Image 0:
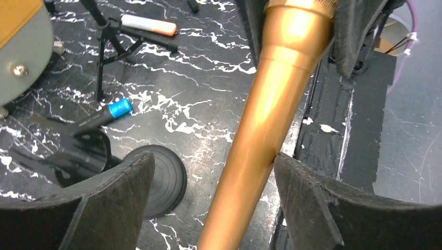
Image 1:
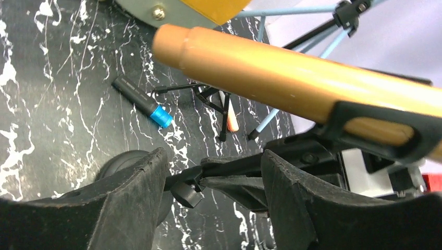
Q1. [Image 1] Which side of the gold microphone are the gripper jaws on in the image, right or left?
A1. left

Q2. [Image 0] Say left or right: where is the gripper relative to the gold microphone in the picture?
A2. left

